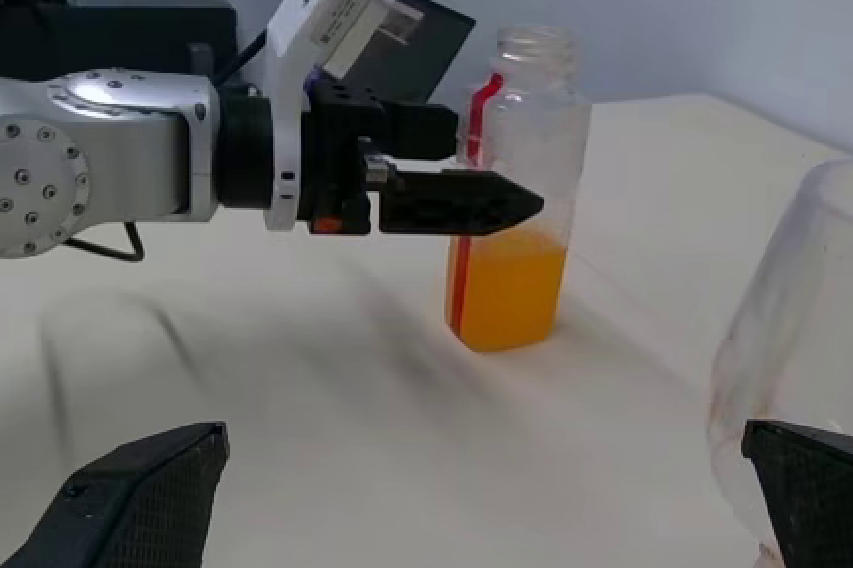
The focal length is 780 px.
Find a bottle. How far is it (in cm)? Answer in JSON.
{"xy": [525, 126], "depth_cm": 34.7}
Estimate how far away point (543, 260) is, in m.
0.41
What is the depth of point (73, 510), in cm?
7.2
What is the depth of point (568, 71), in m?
0.36
